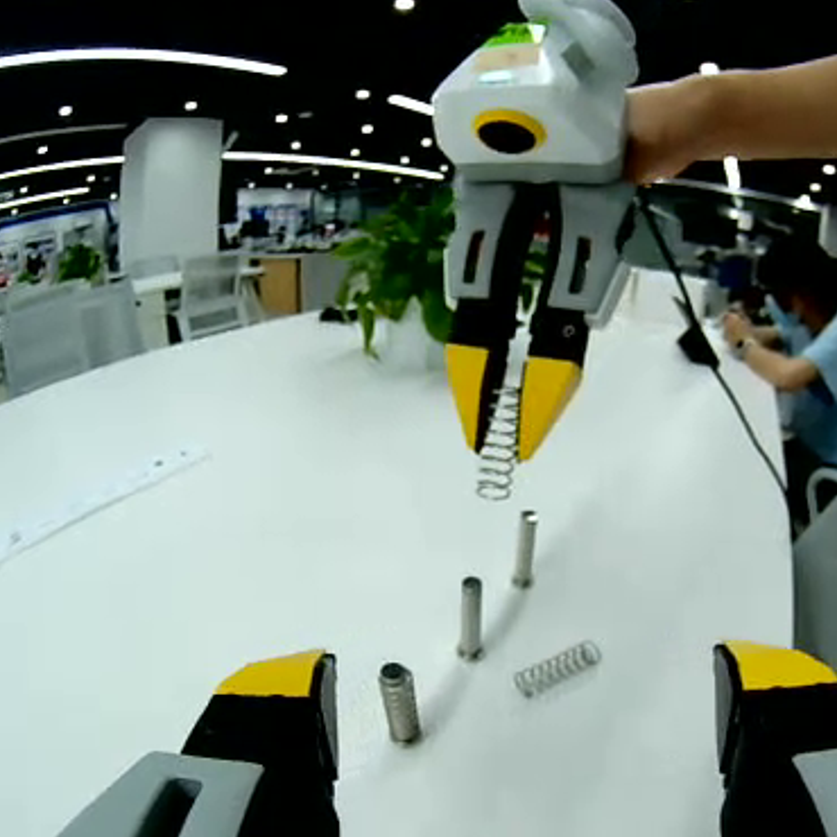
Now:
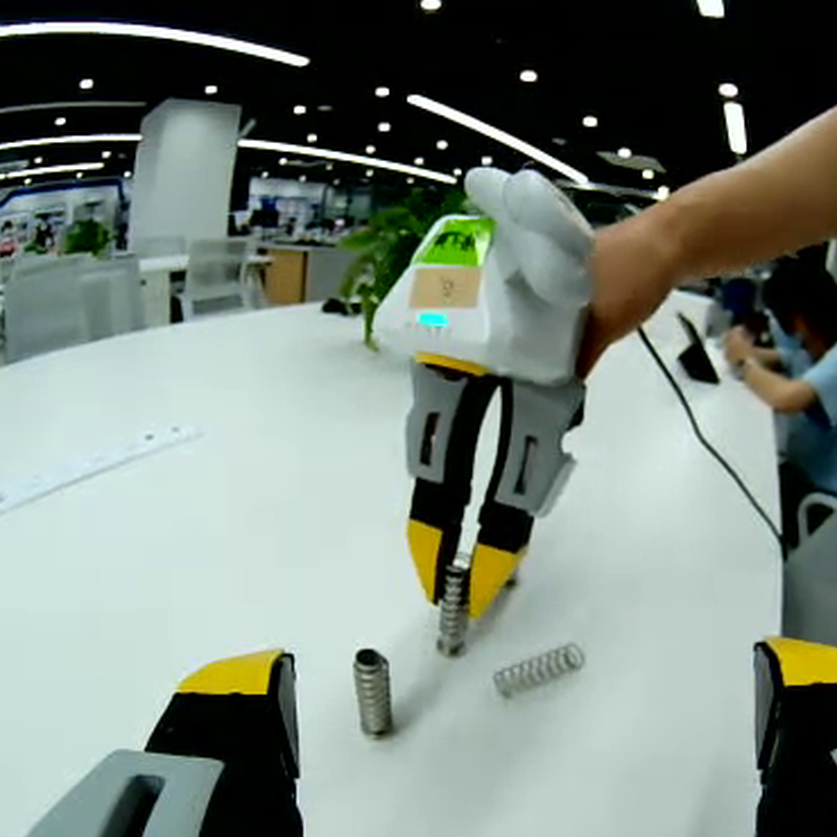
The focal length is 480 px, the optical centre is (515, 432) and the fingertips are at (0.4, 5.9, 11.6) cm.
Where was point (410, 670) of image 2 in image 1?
[433, 679]
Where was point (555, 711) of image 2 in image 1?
[573, 710]
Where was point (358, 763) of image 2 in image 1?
[387, 770]
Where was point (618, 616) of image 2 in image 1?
[632, 610]
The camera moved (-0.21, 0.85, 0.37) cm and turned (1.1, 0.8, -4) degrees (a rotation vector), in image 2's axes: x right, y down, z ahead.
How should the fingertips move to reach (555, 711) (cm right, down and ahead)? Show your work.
Match in image 1: (573, 710)
Lens distortion: too large to triangulate
Estimated depth ≈ 22.7 cm
Right of the camera ≈ 2.1 cm
Down from the camera ≈ 15.1 cm
From the fingertips = (right, down, depth) − fingertips = (2.1, 15.1, 22.7) − (0.4, 5.9, 11.6) = (1.7, 9.2, 11.1) cm
Between the fingers? no
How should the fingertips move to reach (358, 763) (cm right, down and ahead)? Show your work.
Match in image 1: (387, 770)
Lens distortion: too large to triangulate
Estimated depth ≈ 17.8 cm
Right of the camera ≈ -7.4 cm
Down from the camera ≈ 15.6 cm
From the fingertips = (right, down, depth) − fingertips = (-7.4, 15.6, 17.8) − (0.4, 5.9, 11.6) = (-7.8, 9.7, 6.2) cm
Between the fingers? no
